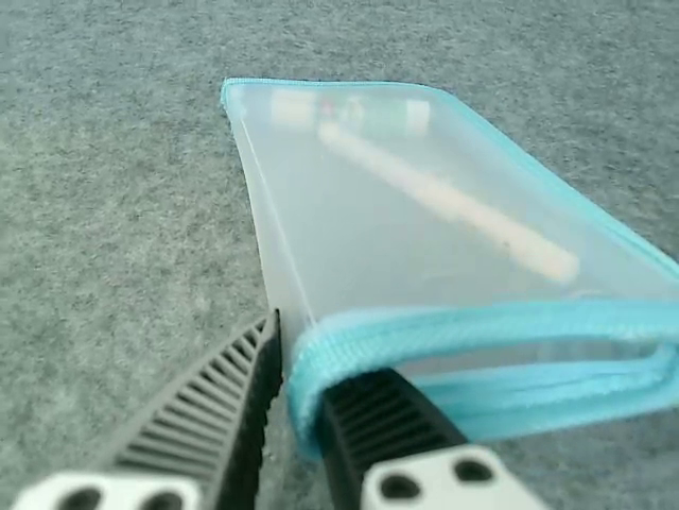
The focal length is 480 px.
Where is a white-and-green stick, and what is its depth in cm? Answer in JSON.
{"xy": [350, 109], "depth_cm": 25.4}
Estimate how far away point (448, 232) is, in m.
0.209
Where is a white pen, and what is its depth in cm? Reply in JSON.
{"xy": [446, 203], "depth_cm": 21.7}
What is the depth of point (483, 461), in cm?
7.5
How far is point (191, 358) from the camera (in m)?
0.185
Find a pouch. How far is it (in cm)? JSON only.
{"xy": [424, 244], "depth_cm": 20.4}
